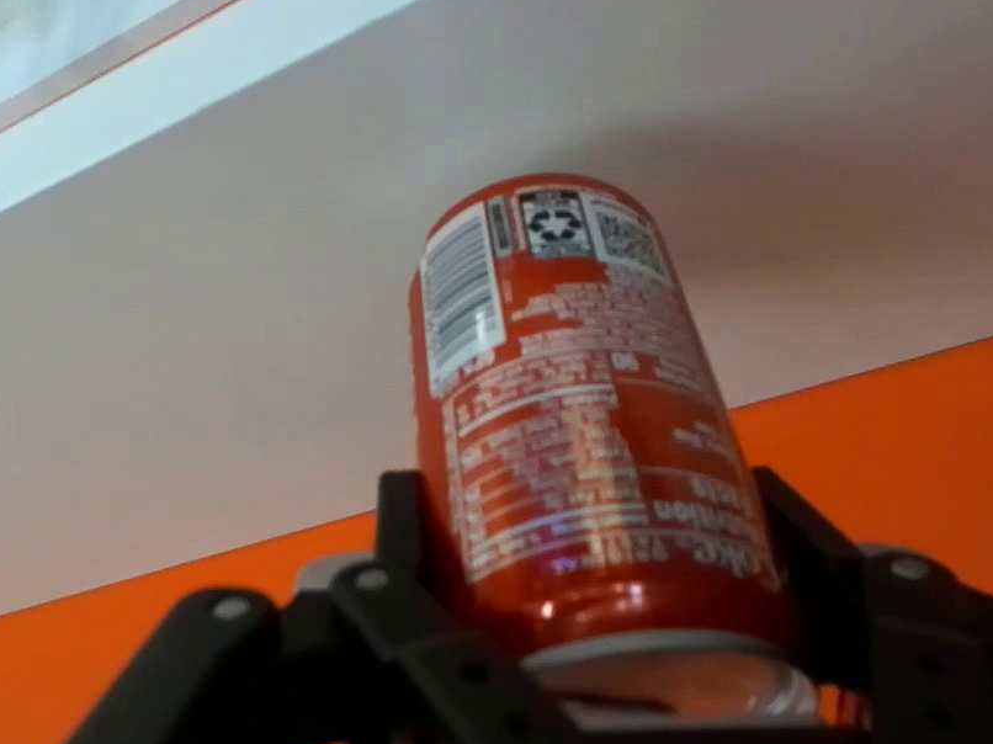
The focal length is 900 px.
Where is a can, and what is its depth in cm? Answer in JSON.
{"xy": [594, 506], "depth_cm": 12.4}
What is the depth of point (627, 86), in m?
0.182
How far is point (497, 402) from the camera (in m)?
0.145
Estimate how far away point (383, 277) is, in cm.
22.7
